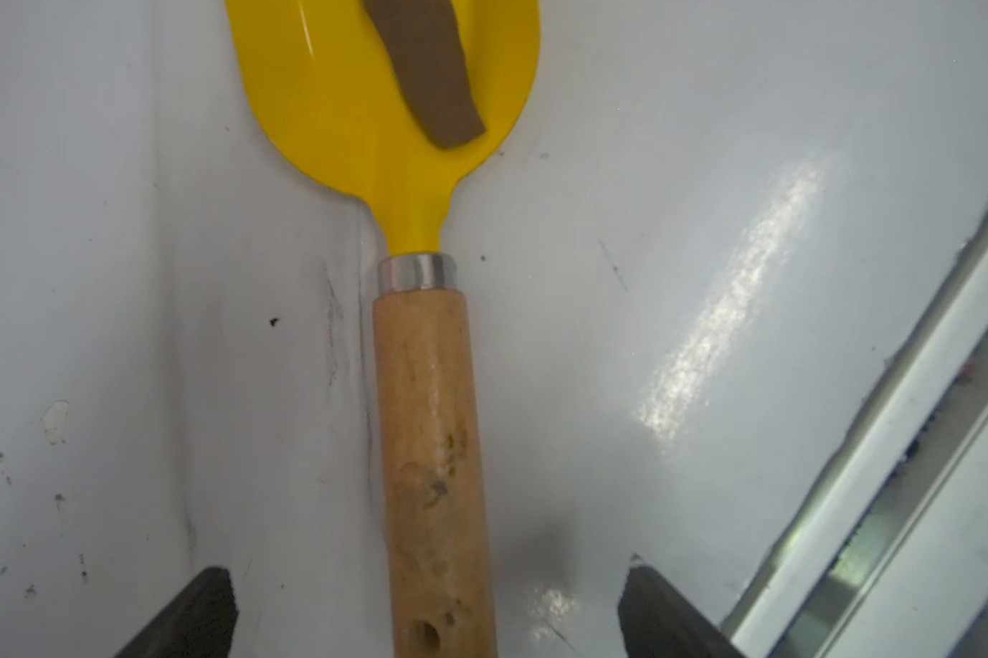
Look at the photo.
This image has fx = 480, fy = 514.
Only counting the approach direction, the yellow trowel at column 437, row 472 is forward of the fingertip plane by 1.2 cm.
For the TCP to aim directly at the yellow trowel at column 437, row 472, the required in-plane correction is 0.1 cm to the right and 1.9 cm up.
